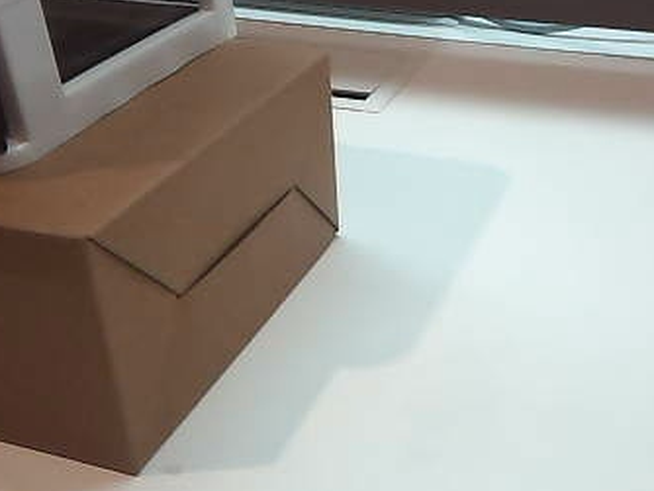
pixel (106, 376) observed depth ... 283 mm.
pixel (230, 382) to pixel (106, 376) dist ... 68 mm.
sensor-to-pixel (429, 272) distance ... 403 mm.
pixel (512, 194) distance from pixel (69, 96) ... 236 mm.
